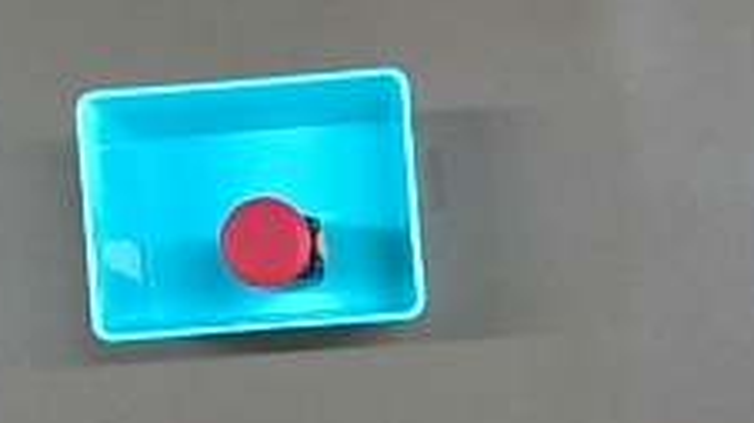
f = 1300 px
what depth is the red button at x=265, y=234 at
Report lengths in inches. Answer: 21.4
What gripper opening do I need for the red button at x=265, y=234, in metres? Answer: 0.038
